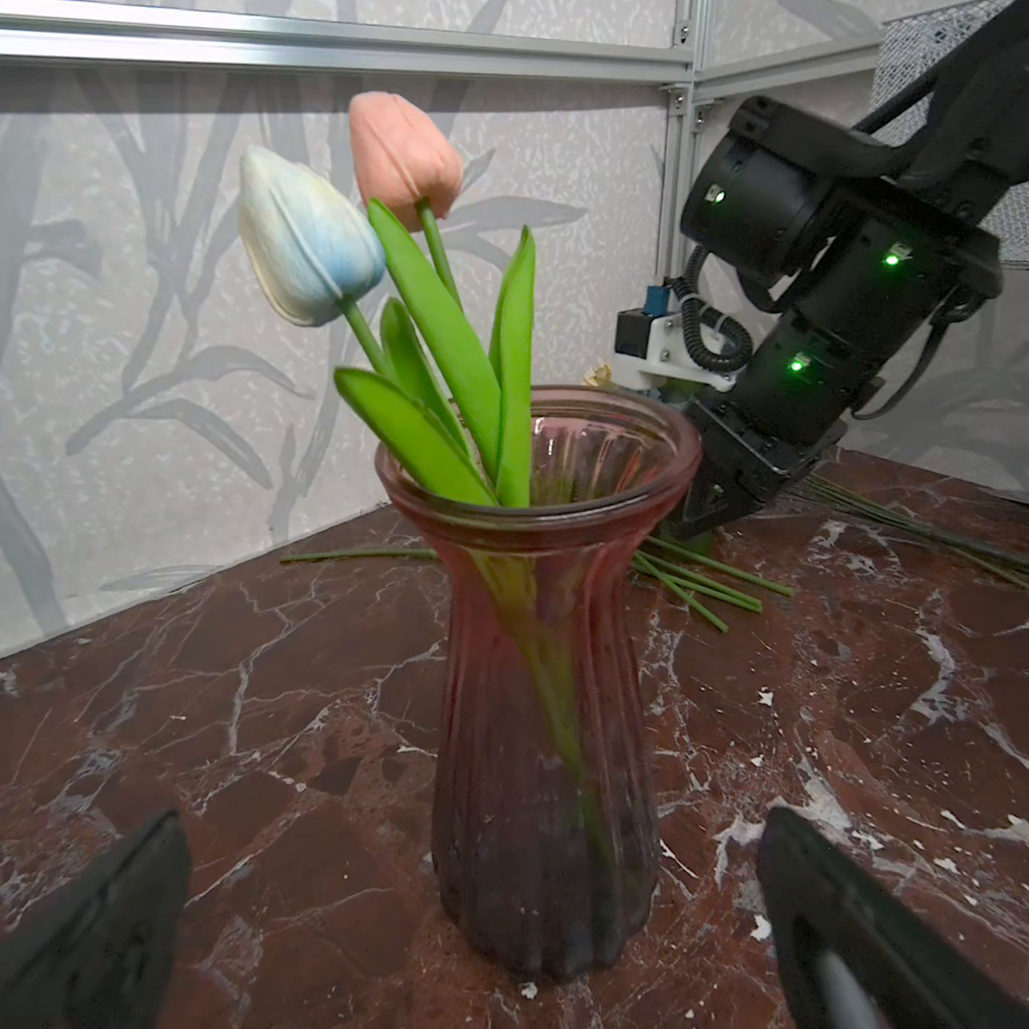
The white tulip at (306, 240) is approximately 31 millimetres in width.
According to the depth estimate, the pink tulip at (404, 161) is 178 millimetres from the camera.
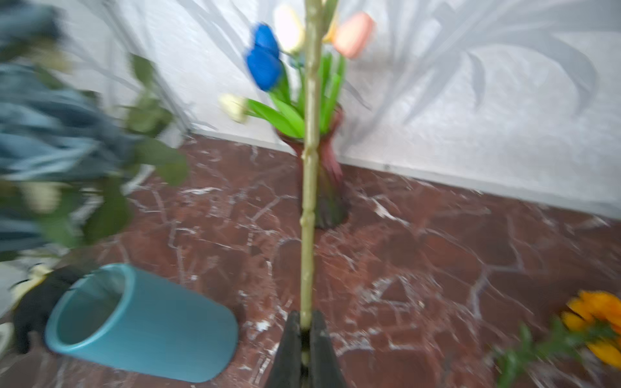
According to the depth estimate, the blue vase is 199 millimetres from the camera.
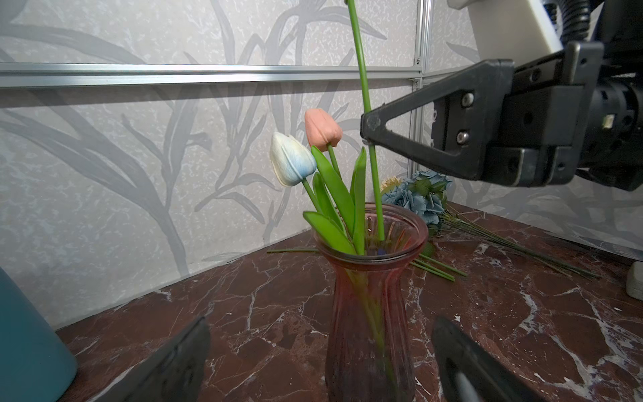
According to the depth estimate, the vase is 196 millimetres from the camera.
